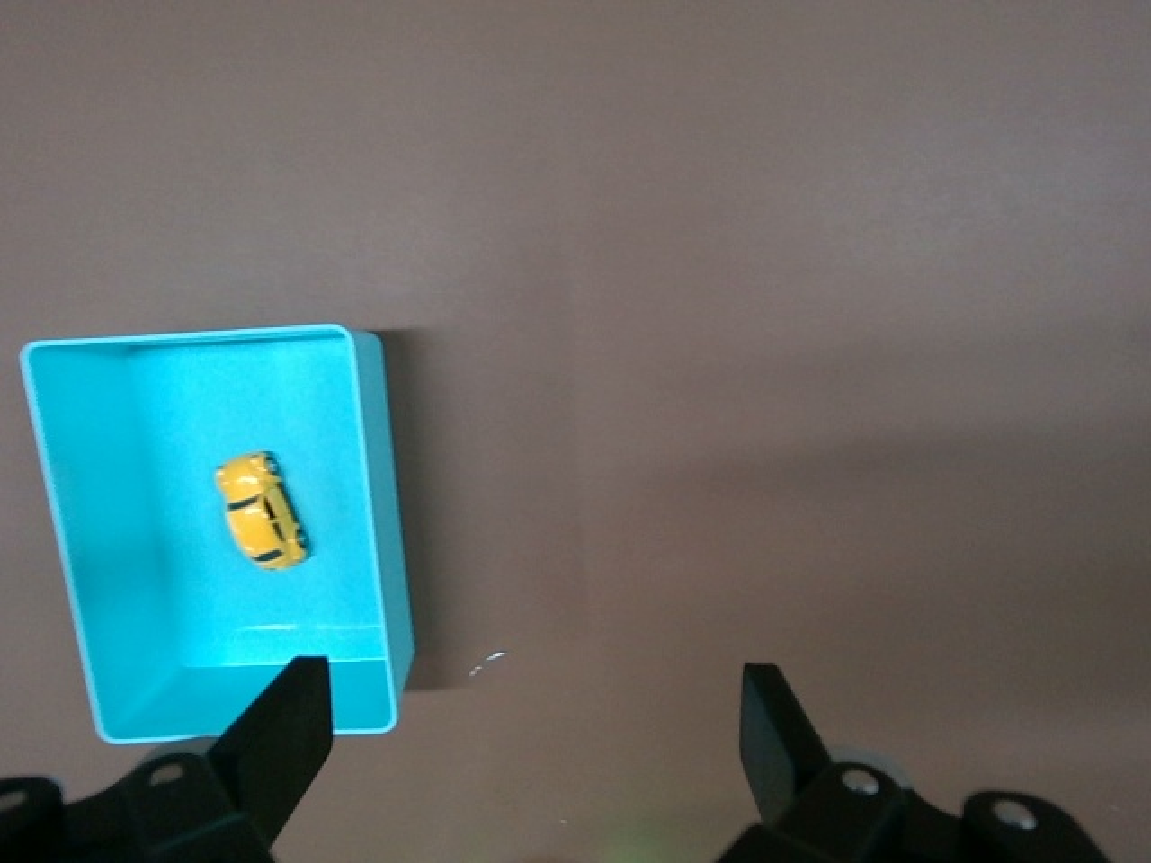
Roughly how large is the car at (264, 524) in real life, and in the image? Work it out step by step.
Actual size ~ 10.5 cm
Opposite edges: (238, 456), (282, 568)
Size in pixels = sqrt((282 - 238)**2 + (568 - 456)**2) = 120 px
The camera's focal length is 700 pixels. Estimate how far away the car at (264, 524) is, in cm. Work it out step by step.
Depth = focal length * actual size / size in pixels = 700 * 10.5 / 120 = 61.2 cm
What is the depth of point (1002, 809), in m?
0.097
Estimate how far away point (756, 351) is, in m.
0.595
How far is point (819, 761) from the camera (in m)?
0.115
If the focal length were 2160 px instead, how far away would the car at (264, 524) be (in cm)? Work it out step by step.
Depth = focal length * actual size / size in pixels = 2160 * 10.5 / 120 = 189.0 cm
